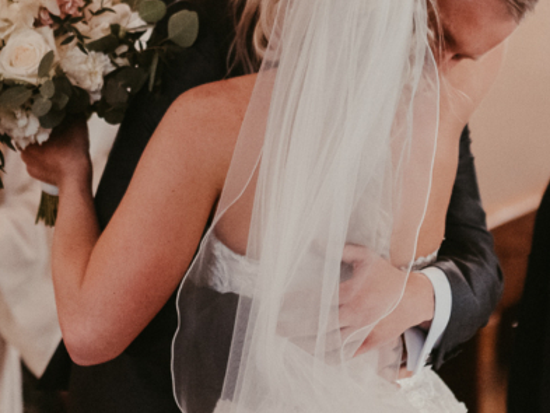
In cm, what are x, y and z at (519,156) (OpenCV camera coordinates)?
(145, -30, 717)

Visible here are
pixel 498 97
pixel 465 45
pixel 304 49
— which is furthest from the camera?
pixel 498 97

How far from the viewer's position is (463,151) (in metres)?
2.06

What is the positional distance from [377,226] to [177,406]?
17.8 inches

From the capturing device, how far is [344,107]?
5.19 feet

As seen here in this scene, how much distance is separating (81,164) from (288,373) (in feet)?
1.51

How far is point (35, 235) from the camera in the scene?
8.51 feet

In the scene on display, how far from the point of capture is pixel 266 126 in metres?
1.55

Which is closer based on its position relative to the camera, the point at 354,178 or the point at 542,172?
the point at 354,178

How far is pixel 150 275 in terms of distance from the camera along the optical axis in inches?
62.7

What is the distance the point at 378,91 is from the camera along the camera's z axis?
5.20ft

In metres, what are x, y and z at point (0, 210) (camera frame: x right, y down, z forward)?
(-0.59, 0.01, 2.59)

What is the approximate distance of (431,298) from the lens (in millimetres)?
1735

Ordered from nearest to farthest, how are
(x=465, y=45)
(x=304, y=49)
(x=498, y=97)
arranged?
(x=304, y=49) < (x=465, y=45) < (x=498, y=97)

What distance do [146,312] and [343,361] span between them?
0.27m

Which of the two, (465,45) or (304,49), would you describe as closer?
(304,49)

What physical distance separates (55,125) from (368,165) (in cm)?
46

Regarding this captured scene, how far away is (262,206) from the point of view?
5.14 ft

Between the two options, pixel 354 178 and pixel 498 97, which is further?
pixel 498 97

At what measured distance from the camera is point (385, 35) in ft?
5.17

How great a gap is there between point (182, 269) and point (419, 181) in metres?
0.34

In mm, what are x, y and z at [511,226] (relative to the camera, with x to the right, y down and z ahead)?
(806, 67, 4129)

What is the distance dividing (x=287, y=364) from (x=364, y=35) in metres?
0.44
